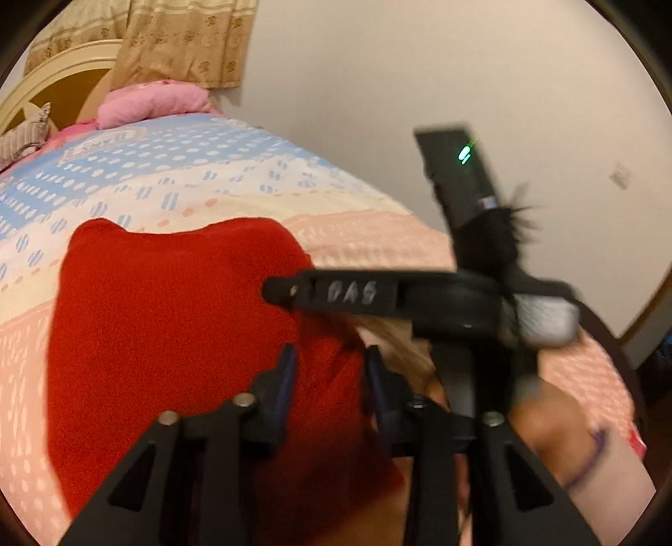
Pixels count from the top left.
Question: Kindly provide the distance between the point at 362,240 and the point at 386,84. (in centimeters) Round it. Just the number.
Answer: 128

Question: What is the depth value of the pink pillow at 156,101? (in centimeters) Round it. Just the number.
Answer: 66

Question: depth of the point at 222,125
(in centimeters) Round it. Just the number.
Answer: 67

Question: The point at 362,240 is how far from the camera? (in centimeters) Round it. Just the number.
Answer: 31

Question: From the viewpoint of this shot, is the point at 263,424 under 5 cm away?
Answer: No.

